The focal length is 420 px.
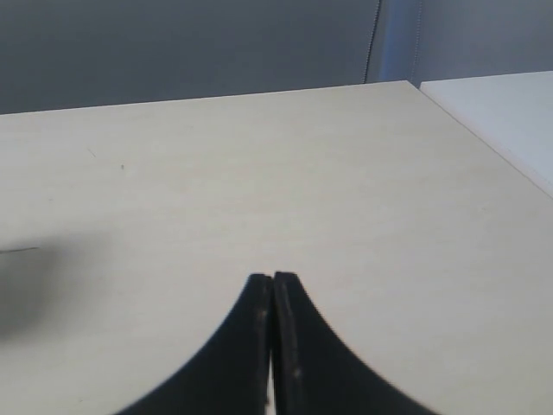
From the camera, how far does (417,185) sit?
45.9 centimetres

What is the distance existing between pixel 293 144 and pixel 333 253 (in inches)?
7.80

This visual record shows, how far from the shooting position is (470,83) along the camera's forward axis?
673 mm

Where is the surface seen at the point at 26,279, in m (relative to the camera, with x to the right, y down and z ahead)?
(-0.207, 0.074, 0.357)

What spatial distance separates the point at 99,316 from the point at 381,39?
831mm

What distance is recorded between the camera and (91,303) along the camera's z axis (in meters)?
0.34

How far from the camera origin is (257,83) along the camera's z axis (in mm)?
916

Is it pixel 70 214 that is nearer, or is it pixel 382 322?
pixel 382 322

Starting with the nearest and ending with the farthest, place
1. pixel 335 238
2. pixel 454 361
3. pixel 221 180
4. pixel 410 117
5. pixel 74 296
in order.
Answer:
pixel 454 361 → pixel 74 296 → pixel 335 238 → pixel 221 180 → pixel 410 117

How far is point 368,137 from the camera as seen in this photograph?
54.7 cm

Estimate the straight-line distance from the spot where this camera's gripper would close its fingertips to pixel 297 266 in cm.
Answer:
24.7

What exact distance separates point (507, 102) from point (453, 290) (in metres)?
0.39

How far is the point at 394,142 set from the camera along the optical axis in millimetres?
536

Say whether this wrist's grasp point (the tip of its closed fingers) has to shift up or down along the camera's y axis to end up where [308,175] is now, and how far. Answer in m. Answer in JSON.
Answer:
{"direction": "up", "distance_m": 0.049}

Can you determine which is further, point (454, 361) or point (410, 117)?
point (410, 117)

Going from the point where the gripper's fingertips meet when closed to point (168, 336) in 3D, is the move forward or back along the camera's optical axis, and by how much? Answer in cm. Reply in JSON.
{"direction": "forward", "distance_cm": 19.0}

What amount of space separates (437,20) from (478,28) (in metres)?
0.09

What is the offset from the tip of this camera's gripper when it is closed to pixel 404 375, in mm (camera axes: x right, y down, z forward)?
(86, 91, 163)

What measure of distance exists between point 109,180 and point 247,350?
0.44 meters

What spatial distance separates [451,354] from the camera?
0.969 ft

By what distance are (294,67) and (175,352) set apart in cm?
72.7

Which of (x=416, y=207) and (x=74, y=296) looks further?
(x=416, y=207)

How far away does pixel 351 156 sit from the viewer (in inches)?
20.03

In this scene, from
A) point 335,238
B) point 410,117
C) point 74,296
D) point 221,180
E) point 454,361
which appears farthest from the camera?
point 410,117

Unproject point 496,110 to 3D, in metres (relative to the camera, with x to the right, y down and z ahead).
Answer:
(0.306, -0.110, 0.595)

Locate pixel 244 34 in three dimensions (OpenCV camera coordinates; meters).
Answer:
(-0.063, -0.311, 0.855)

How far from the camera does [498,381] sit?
27.9cm
